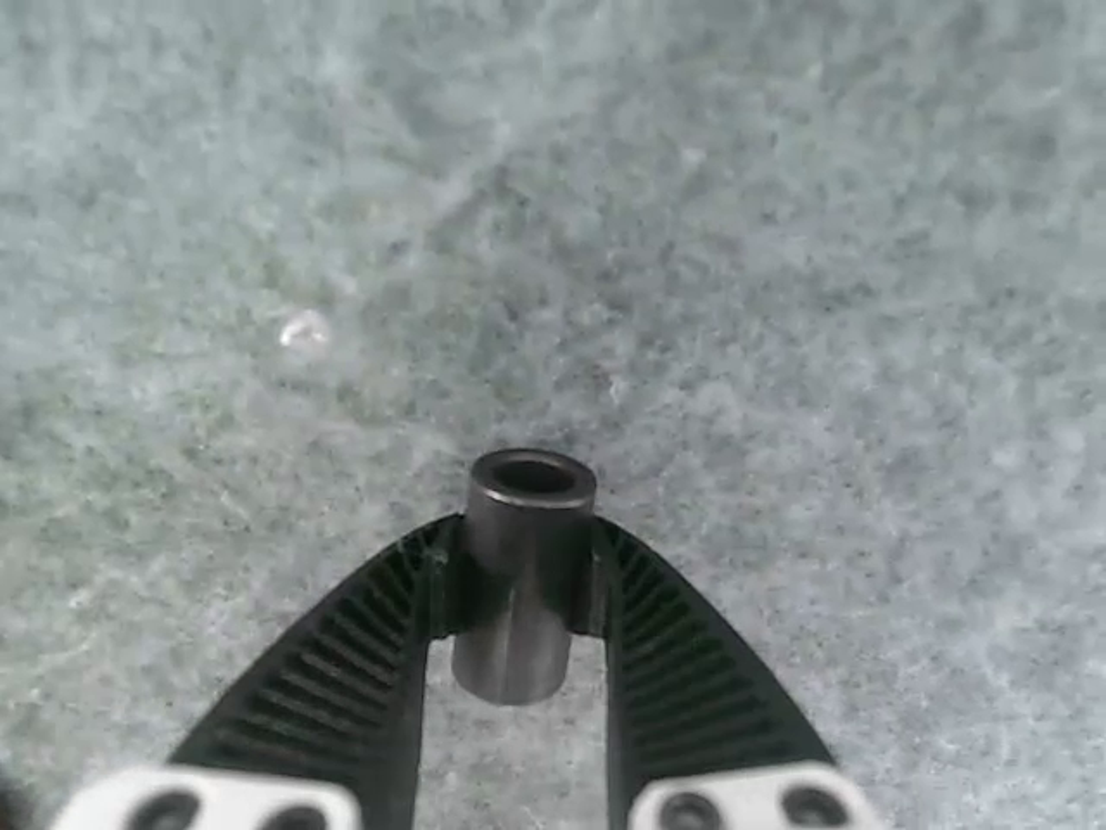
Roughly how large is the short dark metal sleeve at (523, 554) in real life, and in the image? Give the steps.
Real size ≈ 3.9 cm
Opposite edges: (509, 703), (534, 450)
Apparent size = √((534 - 509)² + (703 - 450)²) = 254 px
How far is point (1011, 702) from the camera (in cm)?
14.5
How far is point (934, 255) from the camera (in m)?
0.118
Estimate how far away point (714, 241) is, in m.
0.117
